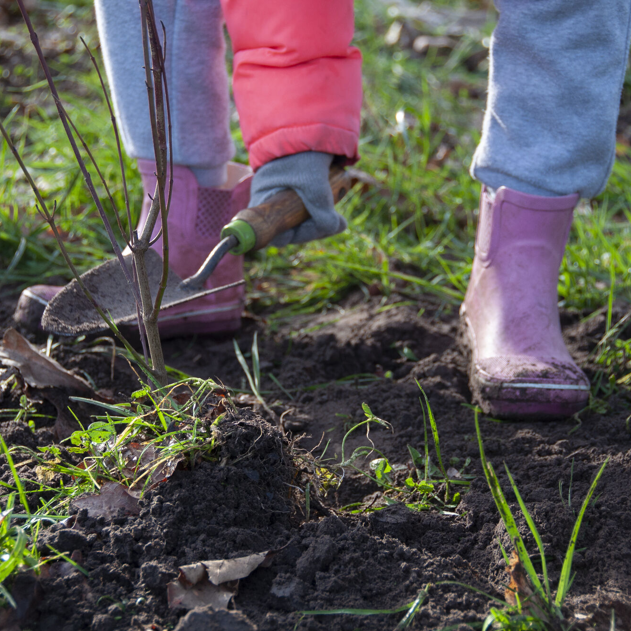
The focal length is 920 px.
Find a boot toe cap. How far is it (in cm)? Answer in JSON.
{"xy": [529, 387], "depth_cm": 66.6}
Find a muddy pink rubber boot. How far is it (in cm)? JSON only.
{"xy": [521, 308], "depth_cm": 71.7}
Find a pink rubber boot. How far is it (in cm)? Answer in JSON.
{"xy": [183, 253], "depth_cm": 78.5}
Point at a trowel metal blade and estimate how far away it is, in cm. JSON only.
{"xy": [111, 297], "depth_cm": 68.0}
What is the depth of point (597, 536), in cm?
55.0
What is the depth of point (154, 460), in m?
0.552
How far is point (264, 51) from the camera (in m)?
0.686
